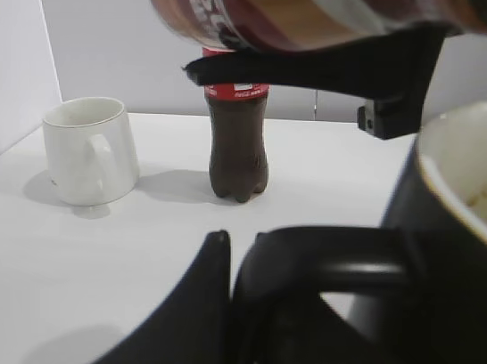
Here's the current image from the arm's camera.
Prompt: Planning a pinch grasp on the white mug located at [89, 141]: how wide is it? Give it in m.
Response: around 0.085 metres

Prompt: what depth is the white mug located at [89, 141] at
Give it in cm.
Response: around 41.5 centimetres

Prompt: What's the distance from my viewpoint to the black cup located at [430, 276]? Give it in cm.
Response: around 7.4 centimetres

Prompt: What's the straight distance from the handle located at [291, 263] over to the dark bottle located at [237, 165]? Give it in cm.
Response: around 35.3 centimetres

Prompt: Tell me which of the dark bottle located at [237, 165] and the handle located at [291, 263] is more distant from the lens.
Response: the dark bottle

